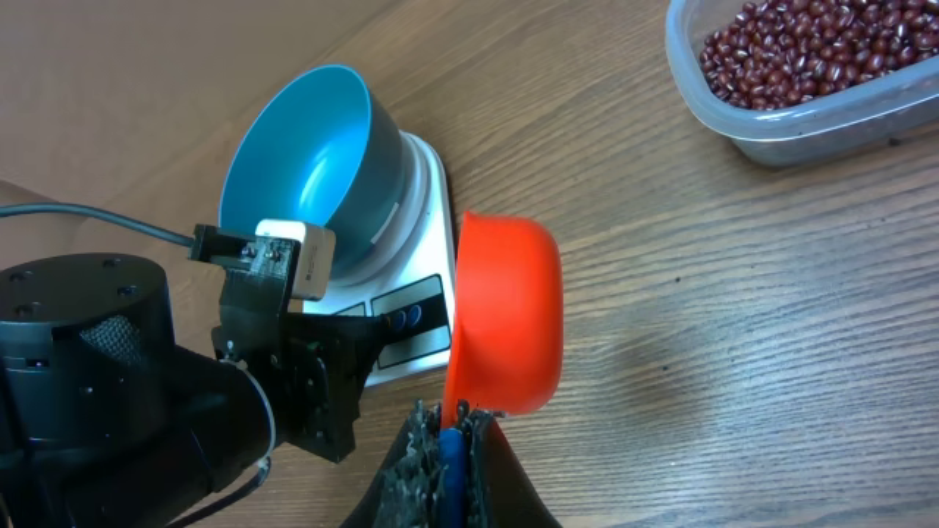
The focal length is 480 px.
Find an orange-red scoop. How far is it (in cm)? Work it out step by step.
Location: (506, 351)
Endpoints: (455, 319), (562, 329)
Size in pixels = √((562 − 455)² + (329 − 319)²) = 107 px
Actual size ≈ 2.9 cm
Depth = focal length × actual size ÷ size in pixels = 480 × 2.9 ÷ 107 = 13.0 cm
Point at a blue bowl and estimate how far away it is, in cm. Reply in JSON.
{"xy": [314, 170], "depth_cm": 43.0}
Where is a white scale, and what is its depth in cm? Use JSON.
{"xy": [405, 272], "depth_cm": 36.4}
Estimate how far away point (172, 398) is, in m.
0.194
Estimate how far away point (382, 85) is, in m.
0.507
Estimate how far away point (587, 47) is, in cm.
37.1
